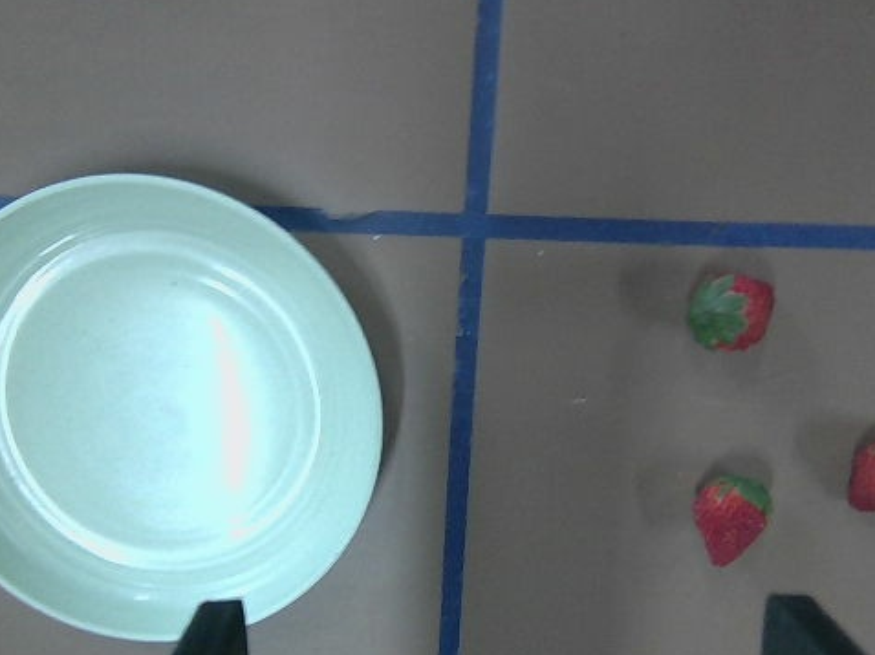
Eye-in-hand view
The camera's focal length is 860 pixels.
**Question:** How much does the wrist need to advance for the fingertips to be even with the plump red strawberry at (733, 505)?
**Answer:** 0.204 meters

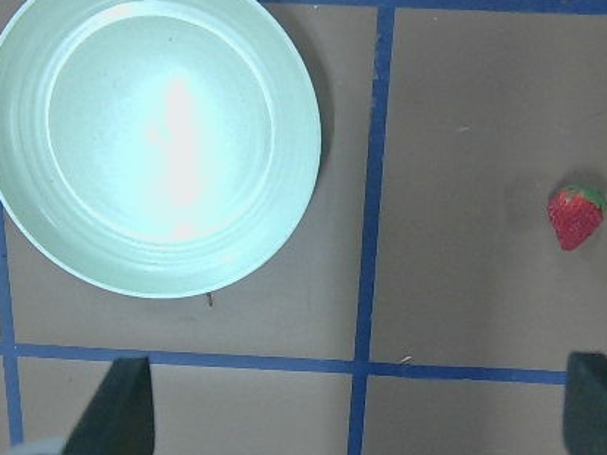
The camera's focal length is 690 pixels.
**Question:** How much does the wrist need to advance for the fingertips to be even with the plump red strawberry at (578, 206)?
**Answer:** 0.241 meters

